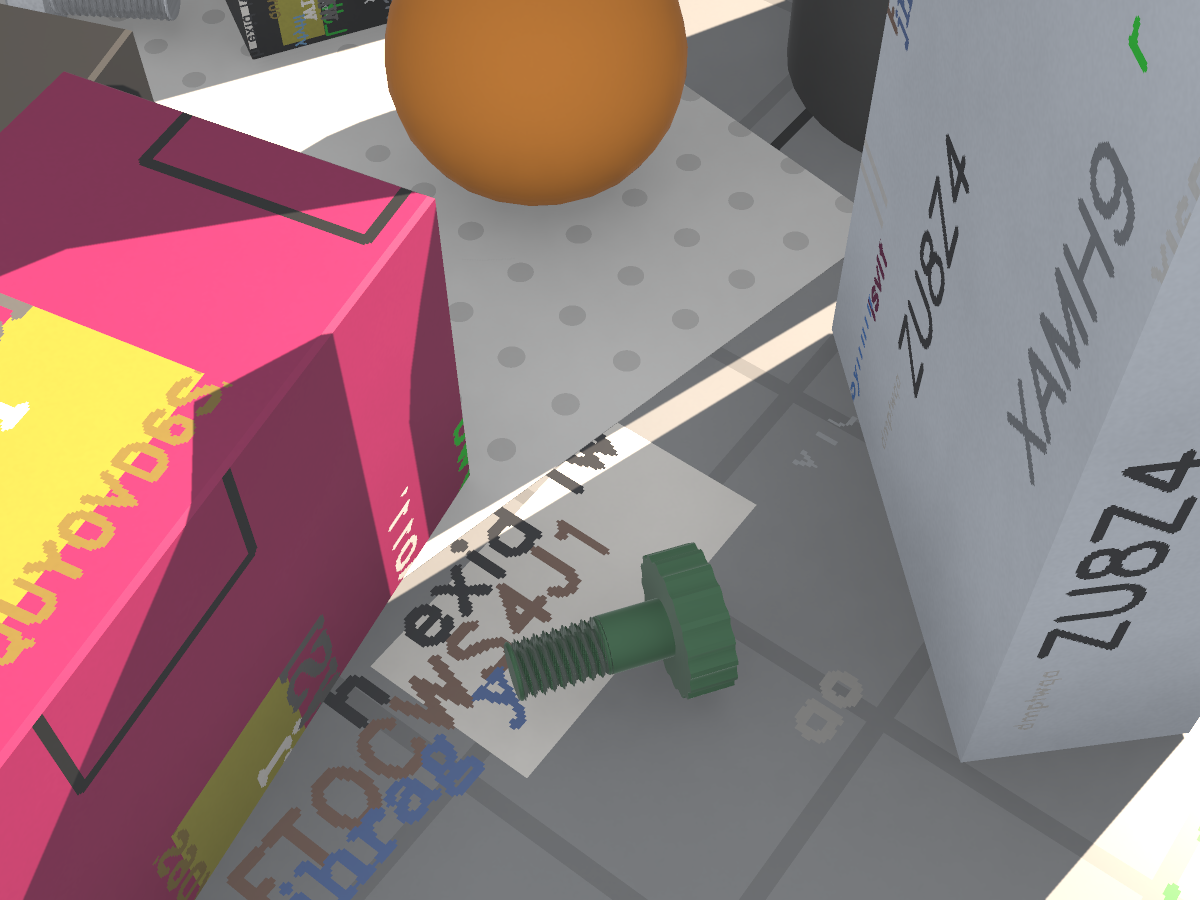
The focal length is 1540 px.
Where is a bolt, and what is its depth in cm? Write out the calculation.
Position in the image: (641, 634)
Opposite edges: (509, 672), (726, 610)
Size in the image = sqrt((726 - 509)^2 + (672 - 610)^2) = 226 px
Actual size: about 3.5 cm
Distance from the camera = focal length * actual size / size in the image = 1540 * 3.5 / 226 = 23.8 cm
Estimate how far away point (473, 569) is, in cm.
26.8
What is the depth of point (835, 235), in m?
0.315
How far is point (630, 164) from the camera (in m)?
0.301
